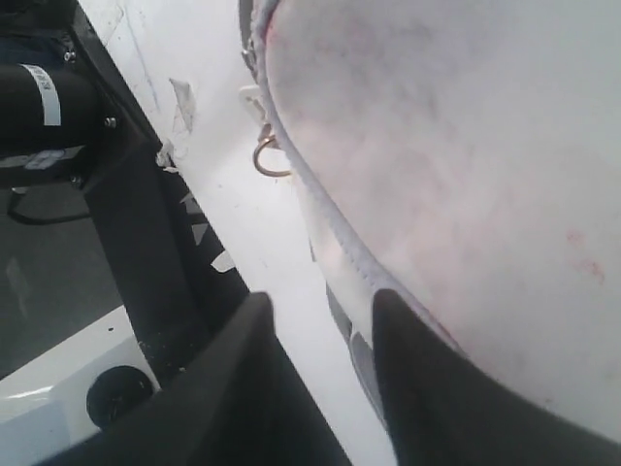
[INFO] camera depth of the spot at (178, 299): 381 millimetres
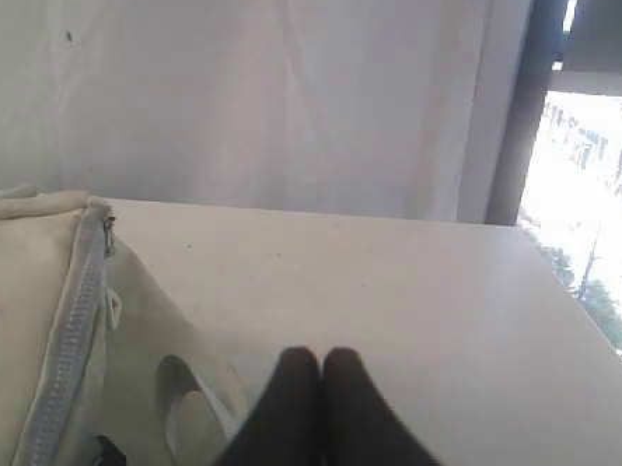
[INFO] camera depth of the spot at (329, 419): 93 millimetres
